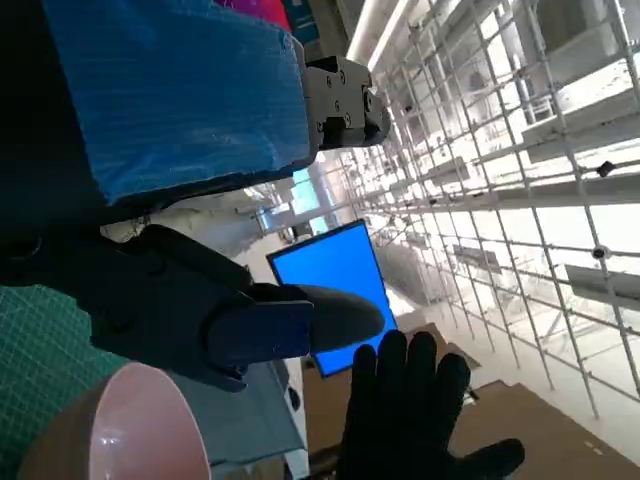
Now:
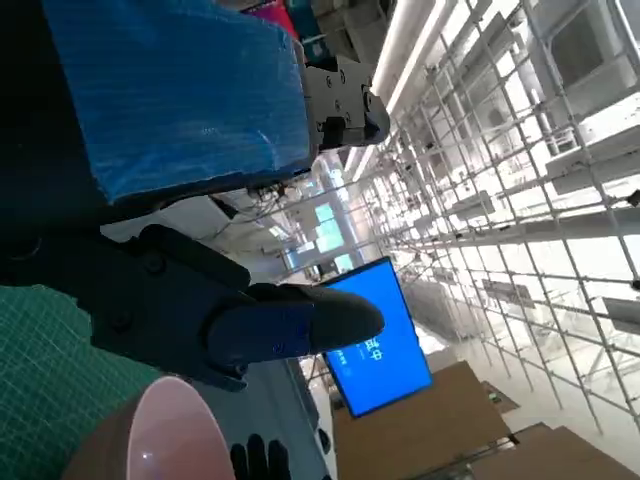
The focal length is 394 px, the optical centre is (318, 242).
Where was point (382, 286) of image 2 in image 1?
[356, 250]
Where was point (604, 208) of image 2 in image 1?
[574, 178]
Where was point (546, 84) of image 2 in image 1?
[528, 49]
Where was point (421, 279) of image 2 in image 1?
[394, 243]
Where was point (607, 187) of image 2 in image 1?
[579, 157]
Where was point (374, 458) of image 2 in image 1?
[342, 413]
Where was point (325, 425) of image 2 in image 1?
[295, 383]
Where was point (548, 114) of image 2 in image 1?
[528, 81]
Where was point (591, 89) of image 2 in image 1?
[572, 56]
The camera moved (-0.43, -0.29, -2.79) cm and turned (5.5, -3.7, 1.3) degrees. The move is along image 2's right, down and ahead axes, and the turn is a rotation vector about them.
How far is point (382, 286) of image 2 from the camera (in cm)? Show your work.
Same point in image 1: (356, 250)
Lens distortion: small
With the camera's turn undone = (356, 250) rotated by (-5.5, 3.7, -1.3) degrees = (383, 287)
Shift in x = 383 - 382 = 1 px, too small to triangulate
Depth by eye ~ 135.6 cm
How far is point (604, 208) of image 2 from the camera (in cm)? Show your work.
Same point in image 1: (574, 178)
Lens distortion: small
With the camera's turn undone = (574, 178) rotated by (-5.5, 3.7, -1.3) degrees = (607, 208)
Shift in x = 607 - 604 = 3 px, too small to triangulate
Depth by eye ~ 290.9 cm
